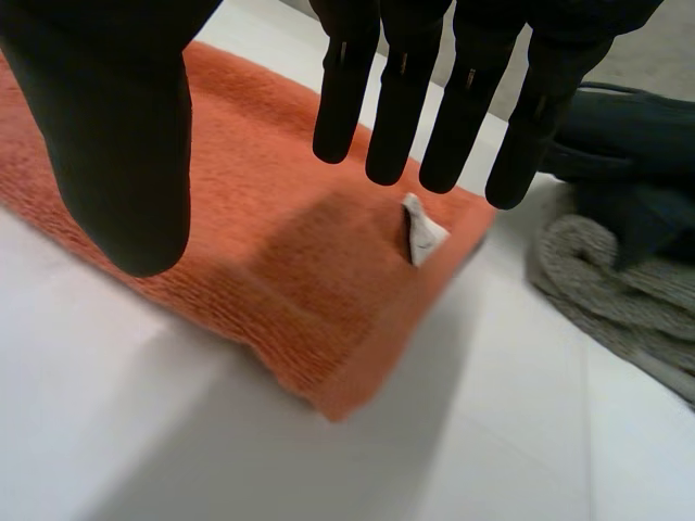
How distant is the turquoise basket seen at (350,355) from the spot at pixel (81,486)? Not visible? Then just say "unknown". unknown
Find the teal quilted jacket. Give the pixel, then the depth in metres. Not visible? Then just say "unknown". unknown
which is deeper the spot at pixel (74,254) or the grey knit cloth
Not visible? Then just say "unknown". The grey knit cloth is the farther one.
